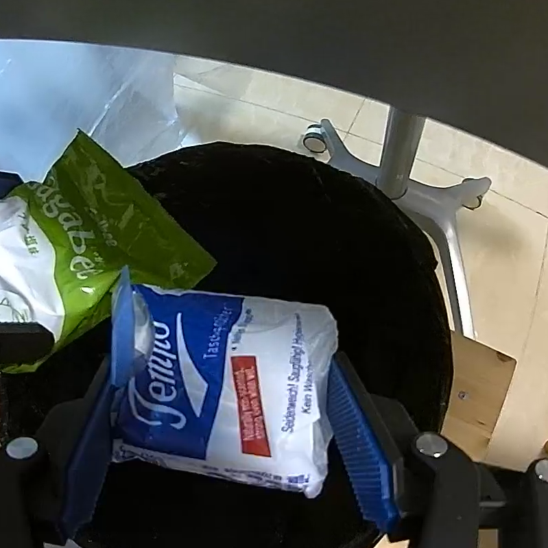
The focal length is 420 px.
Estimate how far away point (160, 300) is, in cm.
12.1
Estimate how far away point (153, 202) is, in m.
0.168
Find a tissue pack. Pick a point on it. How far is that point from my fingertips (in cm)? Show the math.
Where the fingertips would meet: pixel (232, 381), depth ≈ 12.9 cm
Tissue pack: pixel (241, 391), depth ≈ 9.7 cm
Ahead = object depth - fingertip depth = 9.7 - 12.9 = -3.2 cm
Right of the fingertips ≈ 0.2 cm
Down from the fingertips ≈ -0.6 cm
Distance = √(ahead² + right² + down²) = √((-3.2)² + 0.2² + (-0.6)²) = 3.3 cm
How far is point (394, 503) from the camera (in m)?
0.063
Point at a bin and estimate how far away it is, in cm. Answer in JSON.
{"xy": [317, 241], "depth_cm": 22.7}
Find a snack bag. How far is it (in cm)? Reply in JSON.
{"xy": [57, 249], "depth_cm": 14.9}
